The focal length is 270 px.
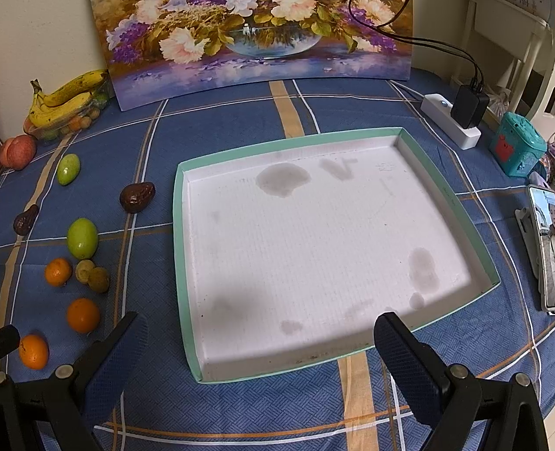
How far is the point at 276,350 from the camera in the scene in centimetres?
19.8

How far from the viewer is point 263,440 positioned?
15.6cm

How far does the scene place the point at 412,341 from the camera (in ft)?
0.25

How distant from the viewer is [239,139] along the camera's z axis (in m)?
0.34

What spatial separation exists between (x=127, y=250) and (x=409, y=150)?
0.36 meters

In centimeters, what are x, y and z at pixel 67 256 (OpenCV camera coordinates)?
(-25.3, 3.5, 24.9)

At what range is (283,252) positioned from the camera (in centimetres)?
24.7

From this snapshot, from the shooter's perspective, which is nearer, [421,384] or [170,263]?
[421,384]

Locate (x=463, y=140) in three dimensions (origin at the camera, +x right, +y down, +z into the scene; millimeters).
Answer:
(292, -134, 331)

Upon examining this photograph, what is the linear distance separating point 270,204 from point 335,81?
31.4 centimetres

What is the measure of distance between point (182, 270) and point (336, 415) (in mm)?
175

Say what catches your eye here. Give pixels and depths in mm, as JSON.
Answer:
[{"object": "shallow green-rimmed tray", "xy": [184, 269], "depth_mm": 218}, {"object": "flower painting", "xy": [252, 7], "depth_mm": 335}]

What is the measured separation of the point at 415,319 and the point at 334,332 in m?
0.08

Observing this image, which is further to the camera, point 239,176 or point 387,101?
point 387,101

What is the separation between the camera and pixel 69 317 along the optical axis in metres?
0.19

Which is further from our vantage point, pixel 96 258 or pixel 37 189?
pixel 37 189

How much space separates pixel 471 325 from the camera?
196 millimetres

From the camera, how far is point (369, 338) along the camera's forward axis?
0.20 meters
